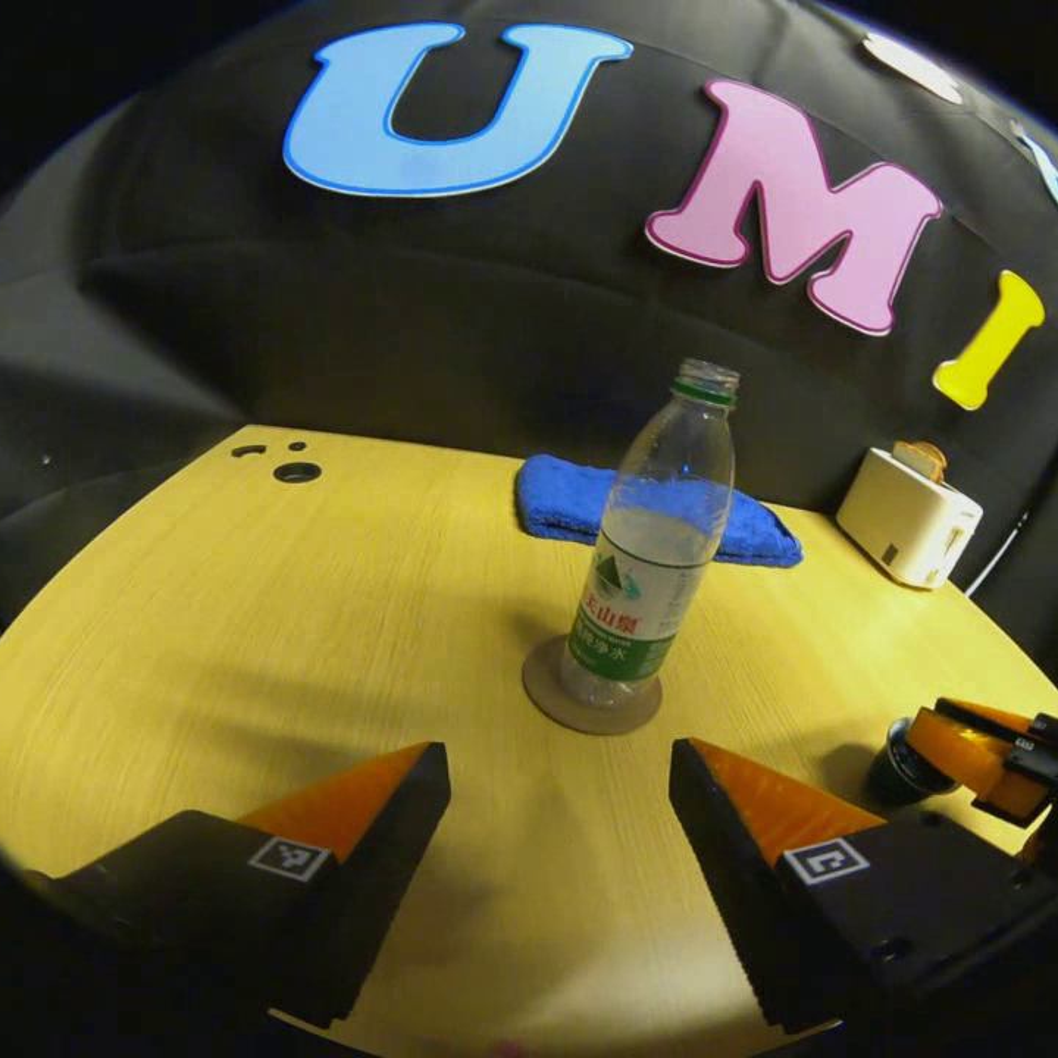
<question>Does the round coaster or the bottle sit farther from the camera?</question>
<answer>the round coaster</answer>
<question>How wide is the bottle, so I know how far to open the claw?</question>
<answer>5.3 centimeters</answer>
